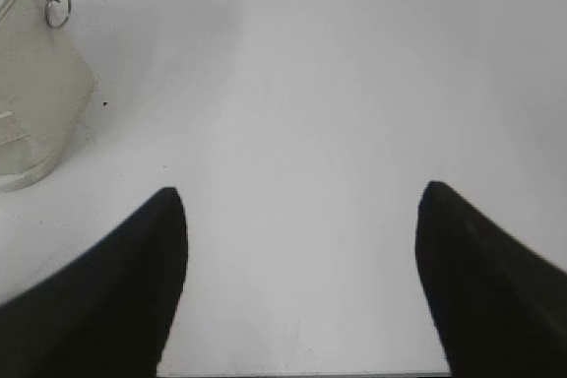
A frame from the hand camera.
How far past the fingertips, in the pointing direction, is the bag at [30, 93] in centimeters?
About 21.8 cm, forward only.
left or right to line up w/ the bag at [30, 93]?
Confirmed: left.
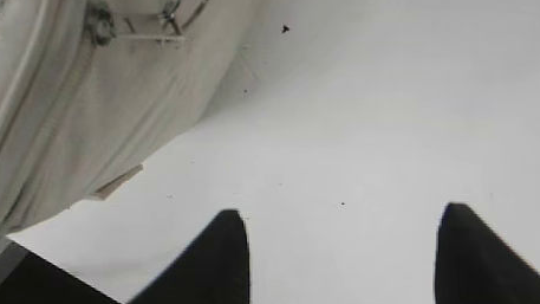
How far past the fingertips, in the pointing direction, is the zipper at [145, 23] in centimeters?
About 7.4 cm, forward only.
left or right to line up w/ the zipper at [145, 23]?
Confirmed: left.
